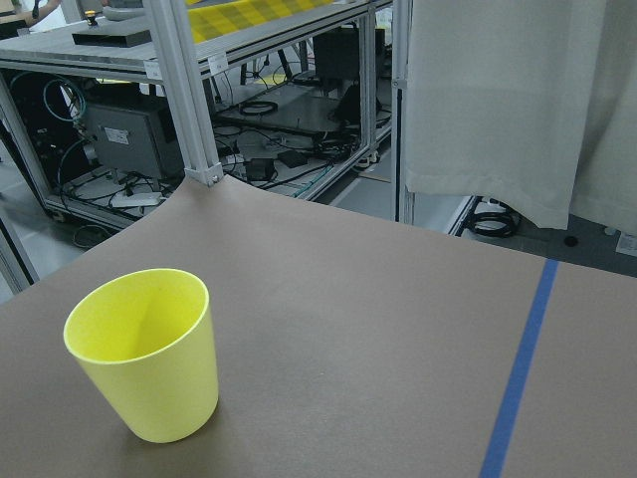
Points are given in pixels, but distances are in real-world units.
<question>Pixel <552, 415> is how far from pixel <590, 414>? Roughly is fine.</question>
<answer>That's roughly 1 inch.</answer>
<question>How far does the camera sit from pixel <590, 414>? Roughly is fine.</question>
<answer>Around 11 inches.</answer>
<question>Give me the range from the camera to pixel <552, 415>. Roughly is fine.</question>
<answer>11 inches.</answer>
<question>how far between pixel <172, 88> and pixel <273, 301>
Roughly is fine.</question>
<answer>It comes to 12 inches.</answer>
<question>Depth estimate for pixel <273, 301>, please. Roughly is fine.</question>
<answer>Close to 16 inches.</answer>
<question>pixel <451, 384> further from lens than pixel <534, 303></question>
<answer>No</answer>
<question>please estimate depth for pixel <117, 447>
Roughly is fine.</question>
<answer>12 inches.</answer>
